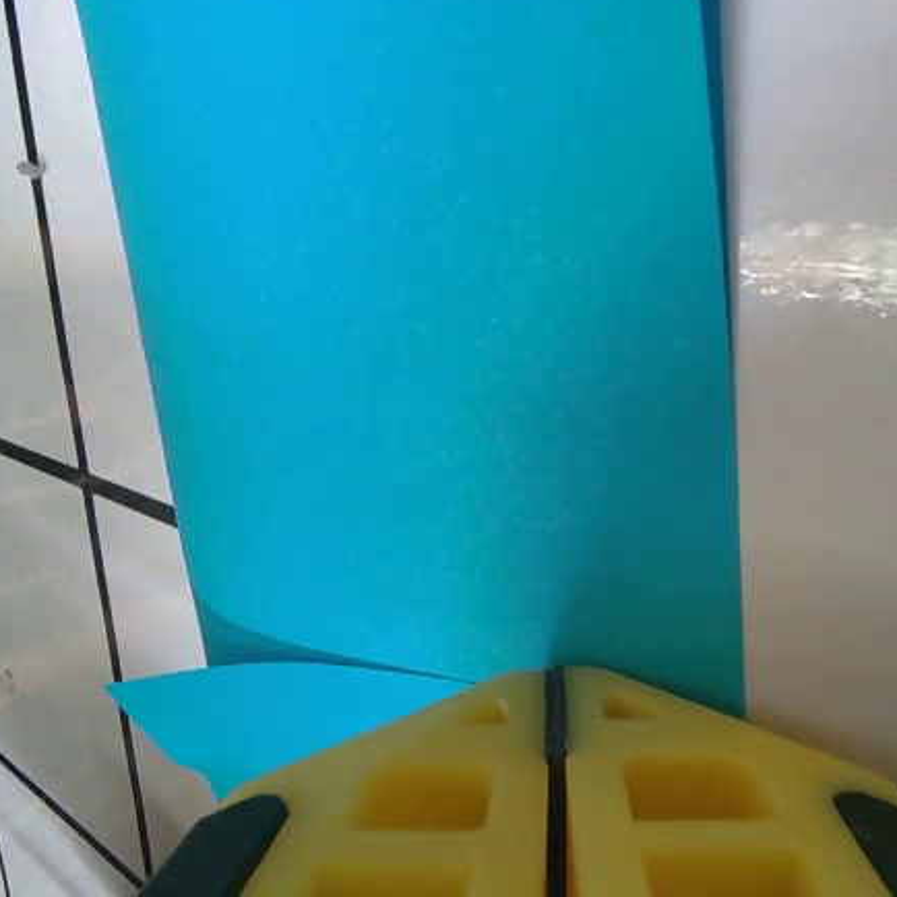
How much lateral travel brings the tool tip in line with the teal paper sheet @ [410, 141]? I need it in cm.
My estimate is 1.6 cm to the left.
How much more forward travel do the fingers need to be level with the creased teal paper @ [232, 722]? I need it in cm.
Roughly 3.2 cm ahead of the tips.
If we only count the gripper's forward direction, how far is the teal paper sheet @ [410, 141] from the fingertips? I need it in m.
It's 0.022 m.
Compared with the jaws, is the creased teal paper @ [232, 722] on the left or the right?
From what I can see, left.
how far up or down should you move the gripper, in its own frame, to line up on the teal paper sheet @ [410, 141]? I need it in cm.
For the arm to point straight at the teal paper sheet @ [410, 141], its up/down shift in the gripper's frame is 5.9 cm up.
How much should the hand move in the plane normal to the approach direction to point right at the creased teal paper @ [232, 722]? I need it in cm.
Shift 5.5 cm to the left and 3.7 cm down.
